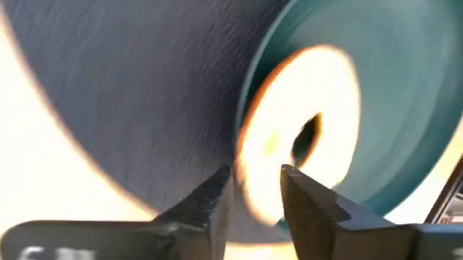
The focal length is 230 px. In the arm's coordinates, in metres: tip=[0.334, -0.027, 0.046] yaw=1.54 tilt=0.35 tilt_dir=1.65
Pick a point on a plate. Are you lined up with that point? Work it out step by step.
Plate: pixel (405, 86)
Where the gripper would land: (219, 135)
Error right in the picture ~ 0.177 m
Error up in the picture ~ 0.026 m
Picture right, in the arm's axes = (cos(yaw), sin(yaw)) = (cos(1.54), sin(1.54)) = (0.031, 1.000)
Picture up, in the arm's axes = (-sin(yaw), cos(yaw)) = (-1.000, 0.031)
Move = error right * picture right + error up * picture up = 0.177 * (0.031, 1.000) + 0.026 * (-1.000, 0.031) = (-0.021, 0.178) m
Goal = tip + move = (0.334, -0.027) + (-0.021, 0.178) = (0.313, 0.151) m
Distance to move = sqrt((-0.021)**2 + 0.178**2) = 0.179 m
Lined up (within 0.02 m)? 0.179 >= 0.02, so no
